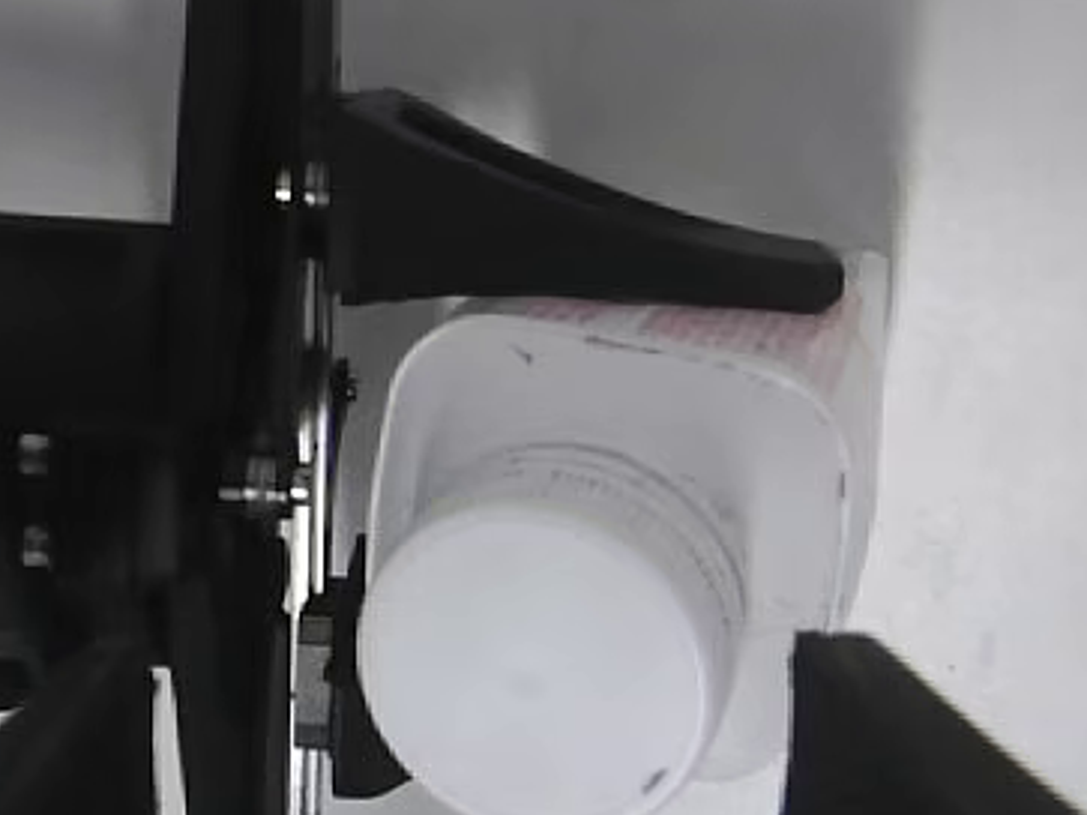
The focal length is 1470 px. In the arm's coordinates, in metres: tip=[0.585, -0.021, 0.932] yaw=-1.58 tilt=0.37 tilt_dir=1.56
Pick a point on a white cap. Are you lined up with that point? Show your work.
White cap: at (543, 630)
Where the gripper would land: (586, 564)
Error right in the image ~ -0.003 m
Error up in the image ~ -0.008 m
Image right, in the arm's axes = (cos(yaw), sin(yaw)) = (cos(-1.58), sin(-1.58)) = (-0.009, -1.000)
Image up, in the arm's axes = (-sin(yaw), cos(yaw)) = (1.000, -0.009)
Move = error right * image right + error up * image up = -0.003 * (-0.009, -1.000) + (-0.008) * (1.000, -0.009) = (-0.008, 0.003) m
Goal = tip + move = (0.585, -0.021) + (-0.008, 0.003) = (0.577, -0.018) m
Length of the move = sqrt((-0.008)**2 + 0.003**2) = 0.009 m
Lined up (within 0.02 m)? 0.009 < 0.02, so yes
